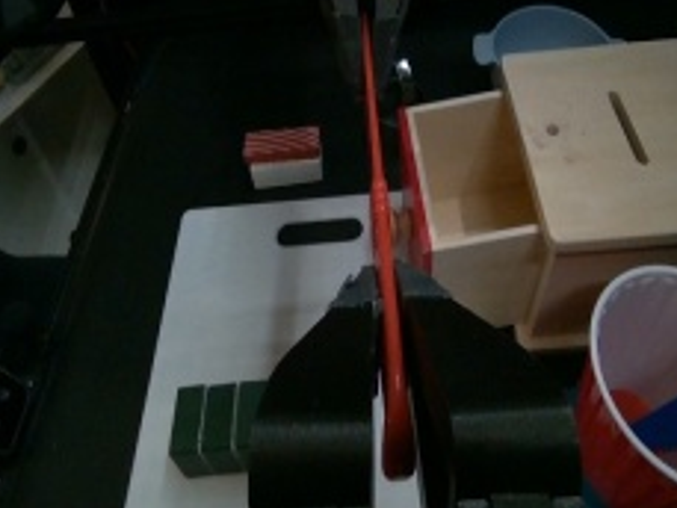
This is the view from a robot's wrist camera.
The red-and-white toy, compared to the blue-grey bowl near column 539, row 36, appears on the left side in the image.
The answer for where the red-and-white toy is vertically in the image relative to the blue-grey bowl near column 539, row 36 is down.
